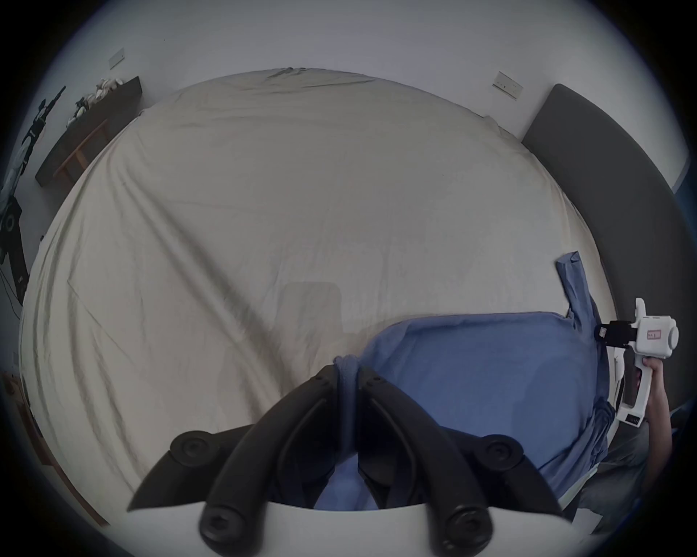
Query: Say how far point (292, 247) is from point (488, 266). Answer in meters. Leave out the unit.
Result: 0.231
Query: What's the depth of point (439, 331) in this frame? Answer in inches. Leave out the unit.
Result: 6.8
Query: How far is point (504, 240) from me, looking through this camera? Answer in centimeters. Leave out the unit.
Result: 25.0
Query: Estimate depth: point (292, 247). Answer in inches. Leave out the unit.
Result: 7.5
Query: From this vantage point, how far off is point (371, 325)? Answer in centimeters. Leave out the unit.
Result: 16.9
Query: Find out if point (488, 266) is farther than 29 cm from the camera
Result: No.
